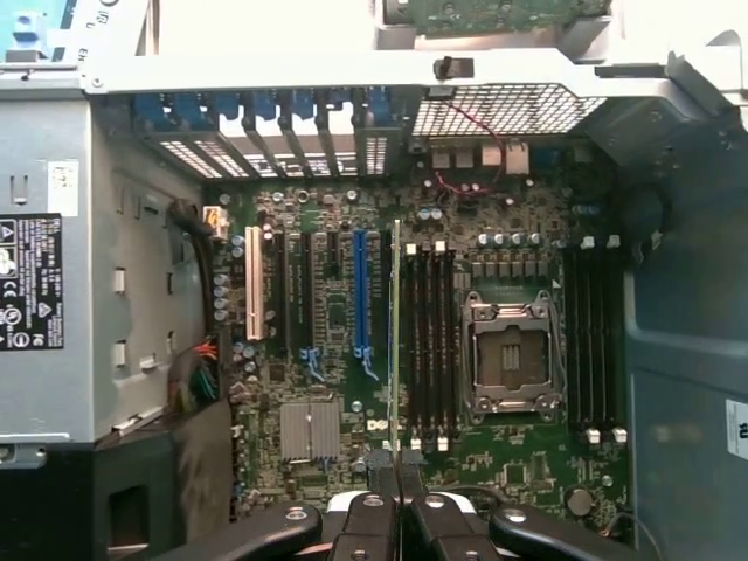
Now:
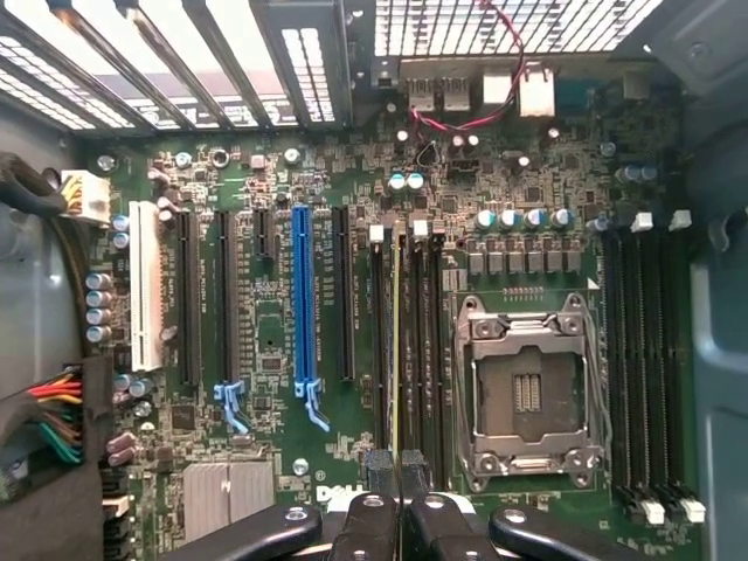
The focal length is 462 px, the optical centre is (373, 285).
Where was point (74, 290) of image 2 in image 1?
[203, 285]
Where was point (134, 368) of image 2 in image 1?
[248, 338]
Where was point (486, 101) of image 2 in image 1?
[484, 163]
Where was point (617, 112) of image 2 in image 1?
[574, 168]
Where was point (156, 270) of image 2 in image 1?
[261, 272]
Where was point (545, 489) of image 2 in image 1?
[522, 422]
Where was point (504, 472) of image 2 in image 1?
[494, 410]
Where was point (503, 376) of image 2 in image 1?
[494, 346]
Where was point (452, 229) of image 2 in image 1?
[461, 246]
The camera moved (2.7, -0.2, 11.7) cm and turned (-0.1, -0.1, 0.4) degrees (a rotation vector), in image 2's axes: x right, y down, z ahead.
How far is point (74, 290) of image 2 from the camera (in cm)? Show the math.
Match in image 1: (203, 285)
Lens distortion: small
With the camera's turn undone = (203, 285) rotated by (0.1, 0.1, -0.4) degrees = (204, 285)
Parallax in x = 204 − 74 = 130 px
Pixels from centre = 204 − 373 = -169 px
Depth = (focal length × move right − pixels from centre × move ahead) / parallax = (462 × 2.7 − (-169) × 11.7) / 130 = (1247.4 − (-1977.3)) / 130 = 3224.7 / 130 = 24.8 cm
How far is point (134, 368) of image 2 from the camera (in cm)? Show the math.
Match in image 1: (248, 338)
Lens distortion: small
With the camera's turn undone = (248, 338) rotated by (0.1, 0.1, -0.4) degrees = (249, 338)
Parallax in x = 249 − 134 = 115 px
Pixels from centre = 249 − 373 = -124 px
Depth = (focal length × move right − pixels from centre × move ahead) / parallax = (462 × 2.7 − (-124) × 11.7) / 115 = (1247.4 − (-1450.8)) / 115 = 2698.2 / 115 = 23.5 cm
